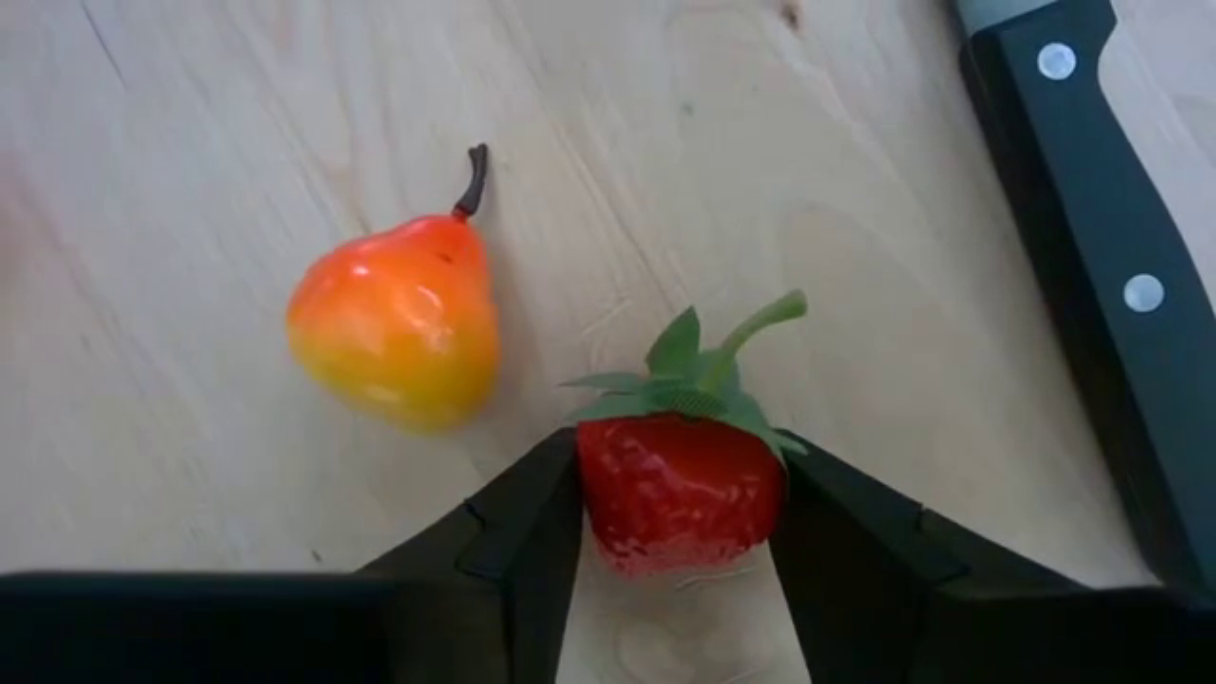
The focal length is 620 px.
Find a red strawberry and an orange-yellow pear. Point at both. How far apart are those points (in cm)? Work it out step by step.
Red strawberry: pixel (683, 493), depth ≈ 8.5 cm
Orange-yellow pear: pixel (396, 331), depth ≈ 8.7 cm
Gap in the image plane ≈ 4.6 cm
Depth gap = 8.7 − 8.5 = 0.2 cm
Total distance = √(gap in the image plane² + depth gap²) = √(4.6² + 0.2²) = 4.6 cm
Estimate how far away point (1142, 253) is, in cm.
9.6
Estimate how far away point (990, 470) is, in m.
0.11
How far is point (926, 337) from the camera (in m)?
0.11
